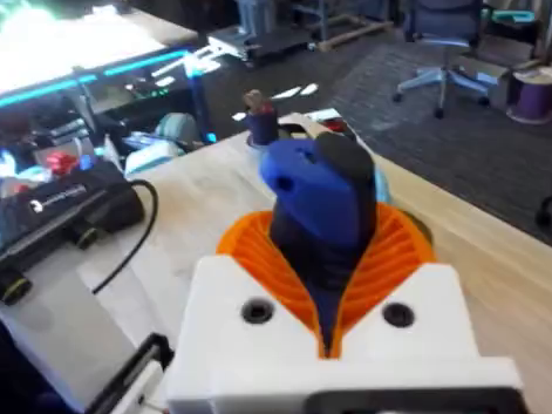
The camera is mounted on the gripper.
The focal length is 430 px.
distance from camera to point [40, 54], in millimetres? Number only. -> 2278
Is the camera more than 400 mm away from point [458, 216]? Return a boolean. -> True
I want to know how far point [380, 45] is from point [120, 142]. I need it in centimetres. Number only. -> 325.8
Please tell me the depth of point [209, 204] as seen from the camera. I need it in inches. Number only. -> 33.8
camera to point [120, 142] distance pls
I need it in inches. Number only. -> 71.0
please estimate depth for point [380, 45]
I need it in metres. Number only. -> 4.231
